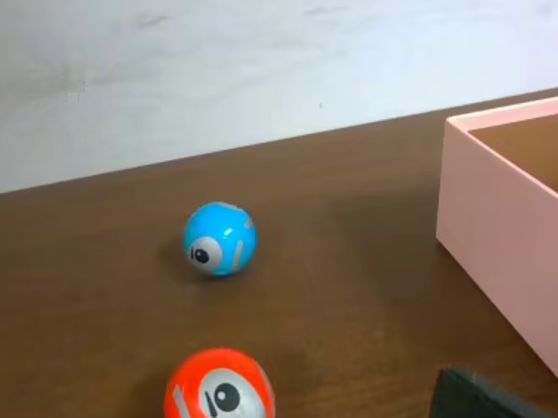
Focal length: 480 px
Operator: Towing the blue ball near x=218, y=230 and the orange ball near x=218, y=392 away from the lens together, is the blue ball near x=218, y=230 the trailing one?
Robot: no
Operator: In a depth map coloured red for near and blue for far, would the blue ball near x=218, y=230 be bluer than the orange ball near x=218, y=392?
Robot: yes
